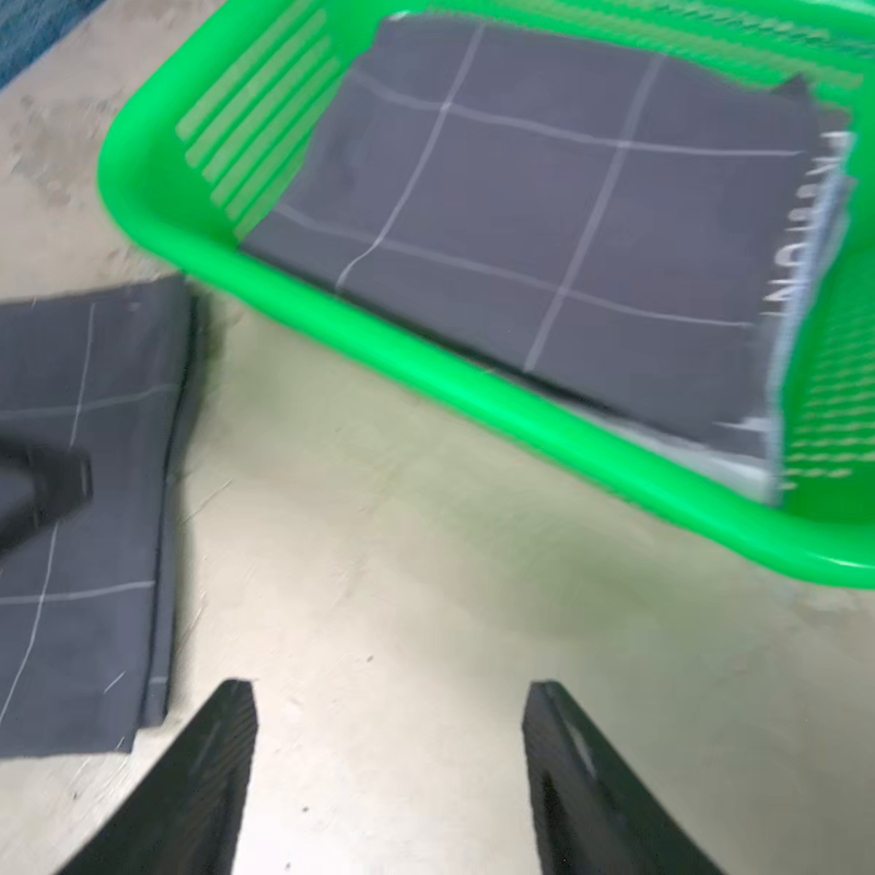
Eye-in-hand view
How do I reposition the tool tip sideways and up or down so it's aimed at the folded pillowcase at (39, 529), in millimeters?

98mm to the left; 5mm up

What's the depth to the folded pillowcase at (39, 529), in millimeters?

137mm

